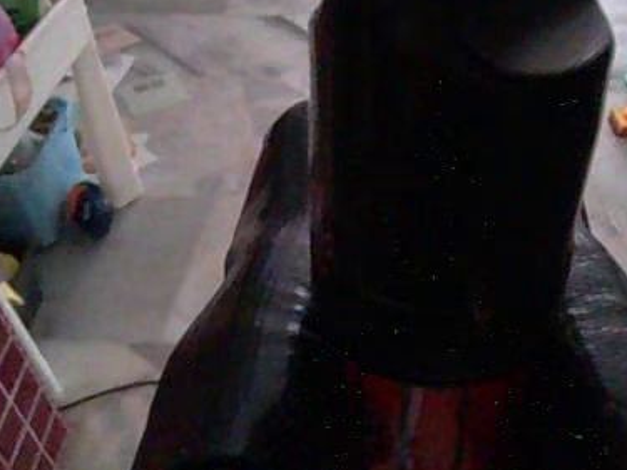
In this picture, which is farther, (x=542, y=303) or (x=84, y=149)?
(x=84, y=149)

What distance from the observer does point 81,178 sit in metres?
1.202

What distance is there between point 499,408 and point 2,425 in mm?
781

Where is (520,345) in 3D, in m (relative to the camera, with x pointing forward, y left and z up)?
(0.063, -0.019, -0.010)

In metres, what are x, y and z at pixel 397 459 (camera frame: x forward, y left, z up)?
(0.074, -0.009, -0.024)

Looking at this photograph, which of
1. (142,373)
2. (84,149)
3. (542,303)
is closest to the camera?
(542,303)

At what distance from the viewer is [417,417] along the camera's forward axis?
0.225 feet

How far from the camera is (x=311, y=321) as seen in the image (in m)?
0.067

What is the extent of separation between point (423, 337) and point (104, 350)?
989mm

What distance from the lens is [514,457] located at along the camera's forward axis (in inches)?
2.83

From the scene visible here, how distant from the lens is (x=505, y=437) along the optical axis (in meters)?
0.071

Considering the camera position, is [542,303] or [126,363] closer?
[542,303]

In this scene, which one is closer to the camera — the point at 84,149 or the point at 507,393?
the point at 507,393

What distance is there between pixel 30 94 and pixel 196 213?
0.381 m

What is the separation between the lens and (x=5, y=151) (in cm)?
82.8

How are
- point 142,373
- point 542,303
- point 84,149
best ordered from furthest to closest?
point 84,149 > point 142,373 > point 542,303

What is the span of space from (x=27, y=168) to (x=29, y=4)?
0.245 meters

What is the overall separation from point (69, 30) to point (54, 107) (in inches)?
8.03

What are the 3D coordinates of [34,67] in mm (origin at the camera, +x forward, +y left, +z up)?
(881, 355, 214)

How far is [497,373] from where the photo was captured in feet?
0.212

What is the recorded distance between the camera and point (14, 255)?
104.0 cm

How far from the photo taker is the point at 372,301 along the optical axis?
0.063 meters
